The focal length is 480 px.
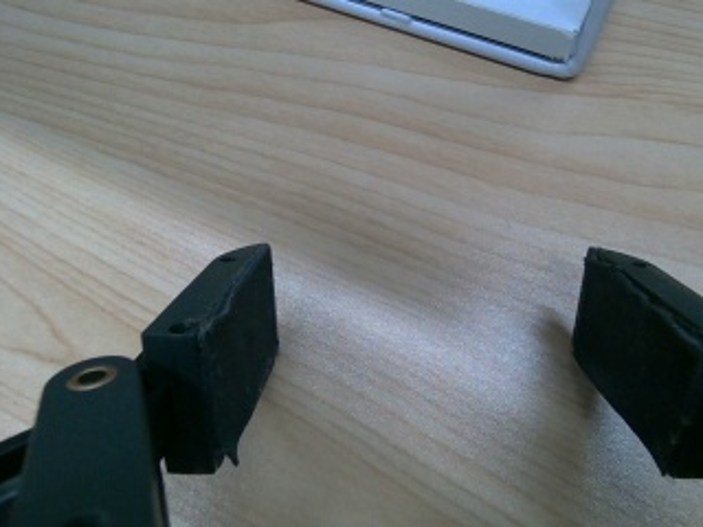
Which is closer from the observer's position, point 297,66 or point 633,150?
point 633,150

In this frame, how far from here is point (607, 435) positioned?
92mm

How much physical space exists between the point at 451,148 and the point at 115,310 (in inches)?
3.67

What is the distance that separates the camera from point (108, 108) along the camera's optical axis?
145 mm

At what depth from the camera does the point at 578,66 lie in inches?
5.32

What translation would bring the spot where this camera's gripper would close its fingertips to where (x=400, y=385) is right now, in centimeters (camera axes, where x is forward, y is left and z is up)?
(-1.2, 0.7, -1.9)

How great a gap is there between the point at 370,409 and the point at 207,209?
65 millimetres

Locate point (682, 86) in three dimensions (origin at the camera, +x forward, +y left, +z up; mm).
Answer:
(137, -101, 54)

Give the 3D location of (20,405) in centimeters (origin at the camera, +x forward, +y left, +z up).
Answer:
(10.4, 6.8, -2.9)

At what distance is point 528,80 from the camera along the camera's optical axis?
141 millimetres

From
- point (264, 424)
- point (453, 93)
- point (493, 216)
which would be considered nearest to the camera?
point (264, 424)

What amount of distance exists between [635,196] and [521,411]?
66mm

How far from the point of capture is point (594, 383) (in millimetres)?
91

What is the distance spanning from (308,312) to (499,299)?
0.144 ft

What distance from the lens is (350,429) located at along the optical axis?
9.6 cm

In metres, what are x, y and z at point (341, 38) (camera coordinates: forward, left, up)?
(0.155, 0.003, 0.073)

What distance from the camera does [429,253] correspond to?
0.12 metres

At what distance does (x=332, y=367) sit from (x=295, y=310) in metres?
0.02

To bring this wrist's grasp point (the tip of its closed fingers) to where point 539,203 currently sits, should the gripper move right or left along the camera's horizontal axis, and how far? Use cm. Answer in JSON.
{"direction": "right", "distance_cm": 3.1}

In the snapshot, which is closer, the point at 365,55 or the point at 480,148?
the point at 480,148

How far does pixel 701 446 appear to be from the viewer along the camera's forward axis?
0.06m

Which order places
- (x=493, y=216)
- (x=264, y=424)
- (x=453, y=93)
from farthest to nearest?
(x=453, y=93) → (x=493, y=216) → (x=264, y=424)

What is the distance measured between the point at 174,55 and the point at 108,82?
21 mm

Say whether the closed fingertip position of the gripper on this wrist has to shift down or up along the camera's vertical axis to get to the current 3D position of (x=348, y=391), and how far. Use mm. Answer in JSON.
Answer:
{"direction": "down", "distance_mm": 20}

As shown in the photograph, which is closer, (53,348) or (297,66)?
(53,348)

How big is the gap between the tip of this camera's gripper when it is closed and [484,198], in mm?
30

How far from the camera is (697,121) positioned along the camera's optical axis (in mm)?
130
